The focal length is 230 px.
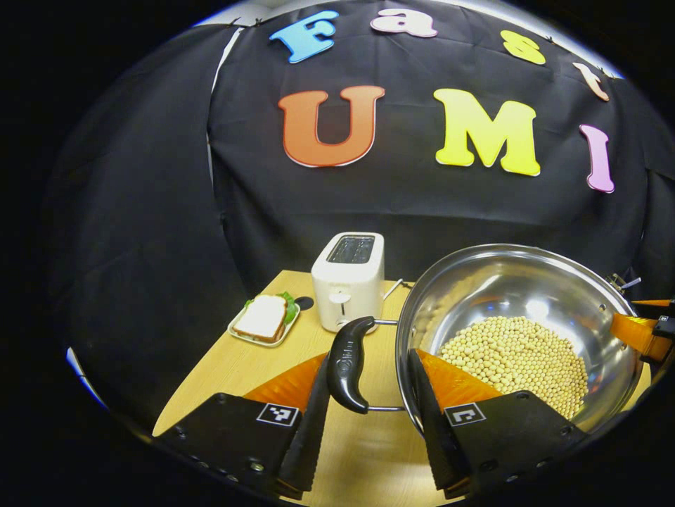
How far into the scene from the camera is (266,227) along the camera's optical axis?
0.716 m

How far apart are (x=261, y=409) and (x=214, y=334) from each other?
78.5cm

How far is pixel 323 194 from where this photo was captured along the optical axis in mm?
642

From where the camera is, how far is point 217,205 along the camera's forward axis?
0.668 meters

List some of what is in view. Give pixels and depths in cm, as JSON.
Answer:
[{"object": "wooden table", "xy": [226, 374], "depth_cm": 33.6}, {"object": "white toaster", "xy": [346, 280], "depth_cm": 36.9}, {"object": "steel pot", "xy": [512, 282], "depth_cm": 19.1}, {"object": "sandwich", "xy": [266, 320], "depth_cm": 43.0}]

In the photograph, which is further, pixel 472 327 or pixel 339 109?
pixel 339 109

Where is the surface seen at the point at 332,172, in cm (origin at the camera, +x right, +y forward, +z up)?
(-2.3, 61.2, 26.5)

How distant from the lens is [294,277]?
637 millimetres

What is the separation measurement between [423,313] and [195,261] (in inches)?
27.54

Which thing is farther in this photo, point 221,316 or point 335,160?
point 221,316

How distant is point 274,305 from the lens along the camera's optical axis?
46.9cm

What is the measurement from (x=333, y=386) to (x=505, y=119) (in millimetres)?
815

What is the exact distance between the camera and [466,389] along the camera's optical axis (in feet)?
0.251

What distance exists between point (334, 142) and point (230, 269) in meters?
0.575

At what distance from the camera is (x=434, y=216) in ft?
1.978

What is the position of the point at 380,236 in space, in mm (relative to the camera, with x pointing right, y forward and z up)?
(97, 509, 44)

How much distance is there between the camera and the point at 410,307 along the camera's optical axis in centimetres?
15.9

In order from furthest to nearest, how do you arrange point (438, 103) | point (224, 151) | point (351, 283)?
point (224, 151)
point (438, 103)
point (351, 283)
